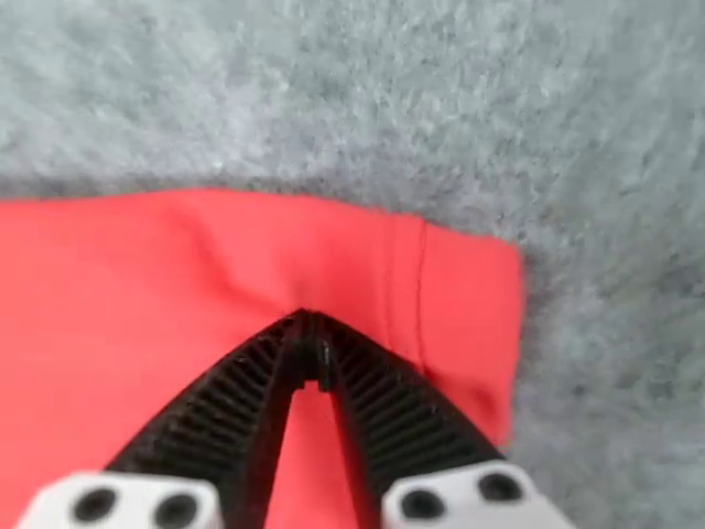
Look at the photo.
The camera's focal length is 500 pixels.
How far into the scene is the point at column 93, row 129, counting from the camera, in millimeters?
Depth: 116 millimeters.
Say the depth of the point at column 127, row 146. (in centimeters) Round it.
Estimated at 12 centimeters.
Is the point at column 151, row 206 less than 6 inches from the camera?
Yep
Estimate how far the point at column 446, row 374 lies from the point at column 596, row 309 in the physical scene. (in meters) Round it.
0.04 meters or so.
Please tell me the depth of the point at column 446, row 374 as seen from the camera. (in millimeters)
It's roughly 125 millimeters from the lens.
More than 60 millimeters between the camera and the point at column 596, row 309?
Yep
